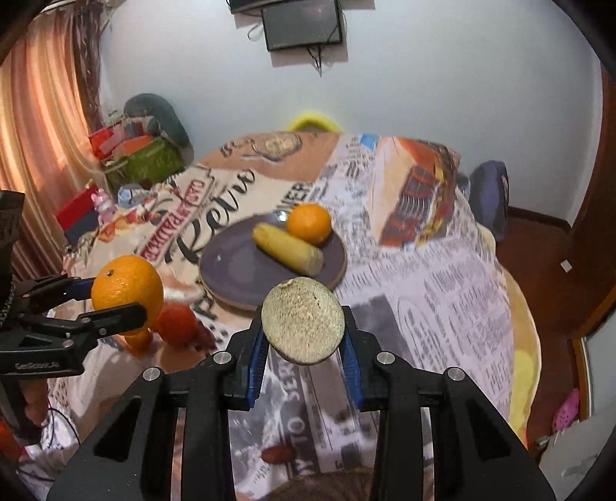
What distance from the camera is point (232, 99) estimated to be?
1174 millimetres

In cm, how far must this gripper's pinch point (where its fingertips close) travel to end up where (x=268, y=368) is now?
11.6

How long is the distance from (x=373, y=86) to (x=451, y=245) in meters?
1.100

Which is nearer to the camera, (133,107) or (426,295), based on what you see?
(426,295)

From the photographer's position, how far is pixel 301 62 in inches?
37.70

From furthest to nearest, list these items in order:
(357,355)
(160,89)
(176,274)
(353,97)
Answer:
(160,89)
(353,97)
(176,274)
(357,355)

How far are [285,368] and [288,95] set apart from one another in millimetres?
1342

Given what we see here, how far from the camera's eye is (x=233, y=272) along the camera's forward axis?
12.07 inches

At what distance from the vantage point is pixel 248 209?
434 mm

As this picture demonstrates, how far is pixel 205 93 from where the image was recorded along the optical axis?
45.78 inches

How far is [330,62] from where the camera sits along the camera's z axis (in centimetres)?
92.6

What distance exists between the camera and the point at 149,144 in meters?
1.216

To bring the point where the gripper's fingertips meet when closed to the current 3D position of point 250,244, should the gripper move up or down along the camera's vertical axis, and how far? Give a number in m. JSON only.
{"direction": "up", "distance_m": 0.052}

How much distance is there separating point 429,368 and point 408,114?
1277 millimetres

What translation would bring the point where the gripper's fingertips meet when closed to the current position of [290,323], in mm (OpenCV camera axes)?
(-6, -7, -27)

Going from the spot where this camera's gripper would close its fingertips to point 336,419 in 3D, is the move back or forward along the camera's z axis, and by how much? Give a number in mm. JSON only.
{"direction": "forward", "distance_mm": 44}

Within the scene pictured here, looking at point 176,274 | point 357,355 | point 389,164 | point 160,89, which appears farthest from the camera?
point 160,89

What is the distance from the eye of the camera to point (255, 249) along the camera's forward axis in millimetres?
339

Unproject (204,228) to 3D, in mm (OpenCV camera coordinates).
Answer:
(-172, -48, 398)

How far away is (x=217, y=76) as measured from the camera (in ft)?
3.515

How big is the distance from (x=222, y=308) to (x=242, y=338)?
19.7cm

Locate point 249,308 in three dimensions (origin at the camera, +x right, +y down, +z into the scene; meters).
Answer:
(-0.054, 0.056, 0.242)

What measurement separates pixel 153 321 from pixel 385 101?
1332 millimetres

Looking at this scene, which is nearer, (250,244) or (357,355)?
(357,355)

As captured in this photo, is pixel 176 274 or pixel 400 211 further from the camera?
pixel 400 211

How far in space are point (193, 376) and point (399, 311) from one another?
22.8 cm

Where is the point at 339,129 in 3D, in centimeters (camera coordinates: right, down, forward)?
(21.5, -70.1, 119.2)
